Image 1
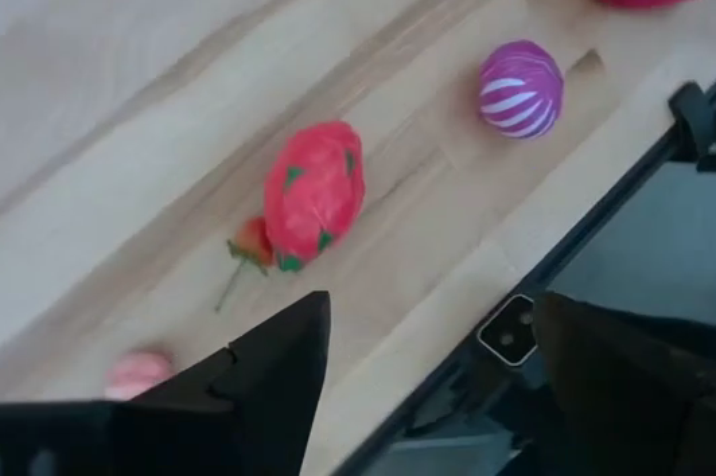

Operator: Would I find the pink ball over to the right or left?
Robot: right
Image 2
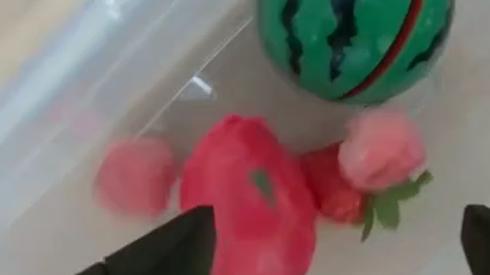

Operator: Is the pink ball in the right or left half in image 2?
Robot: right
